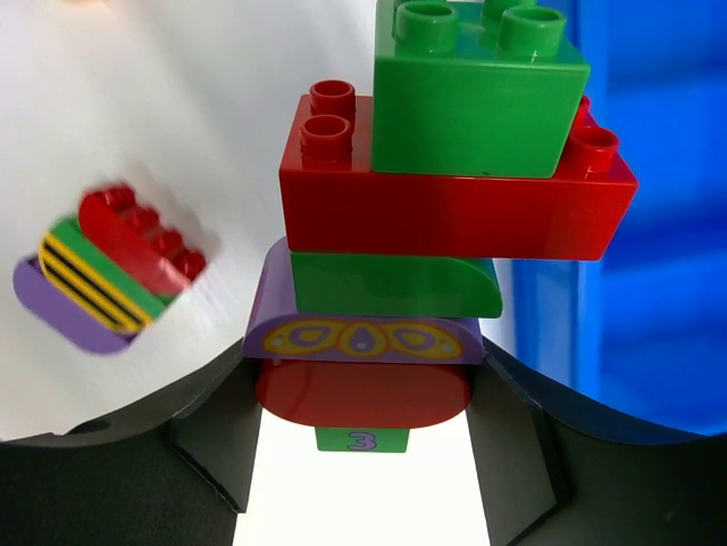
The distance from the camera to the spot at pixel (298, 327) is 11 centimetres.
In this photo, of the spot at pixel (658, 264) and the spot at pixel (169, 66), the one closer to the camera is the spot at pixel (169, 66).
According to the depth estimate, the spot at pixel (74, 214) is 23 centimetres from the camera.
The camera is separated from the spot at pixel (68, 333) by 22 centimetres.
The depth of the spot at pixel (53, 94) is 22 centimetres.
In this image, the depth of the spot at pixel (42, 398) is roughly 26 centimetres.
